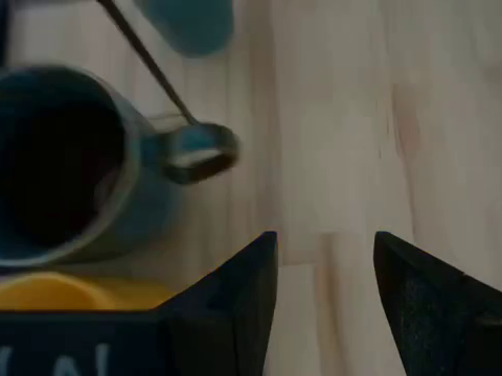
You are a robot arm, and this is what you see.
1. Which direction should the gripper move sideways to give the orange mug at pixel column 48, row 296 a wide berth?
right
2. Tell me: does a rightward step of the gripper take it toward the dark brown mug at pixel column 43, row 162? True or false?
false
3. can you tell me if the orange mug at pixel column 48, row 296 is down or up from the dark brown mug at pixel column 43, row 162 in the picture?
down
4. Along the gripper's pointing axis, does a displacement of 150 mm bring the fingertips beyond the plane level with the dark brown mug at pixel column 43, row 162? True or false?
true
